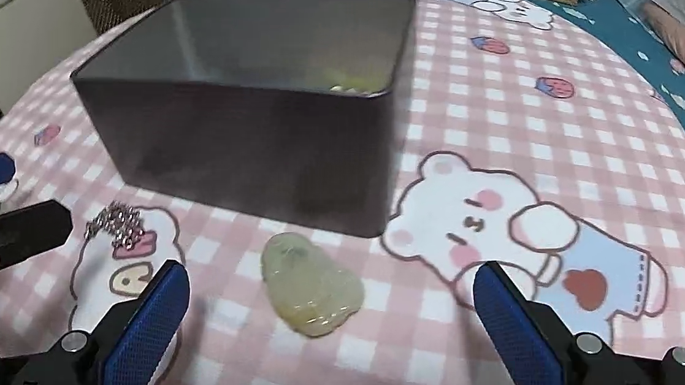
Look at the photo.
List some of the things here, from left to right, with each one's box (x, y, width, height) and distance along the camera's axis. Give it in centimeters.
- silver metal chain: [86, 201, 59, 49], 16.3 cm
- pale green jade stone: [261, 233, 103, 105], 13.0 cm

